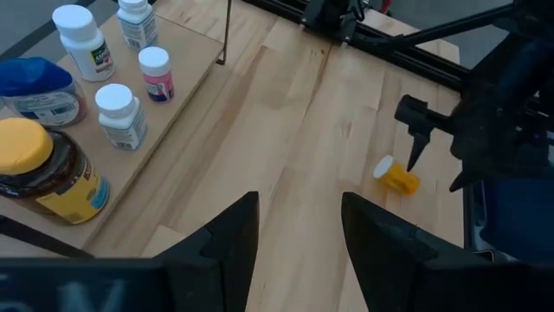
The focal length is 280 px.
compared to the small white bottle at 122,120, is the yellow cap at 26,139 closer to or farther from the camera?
Closer.
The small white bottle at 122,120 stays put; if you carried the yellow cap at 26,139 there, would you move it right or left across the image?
Right.
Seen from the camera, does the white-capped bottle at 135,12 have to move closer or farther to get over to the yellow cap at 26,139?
Closer.
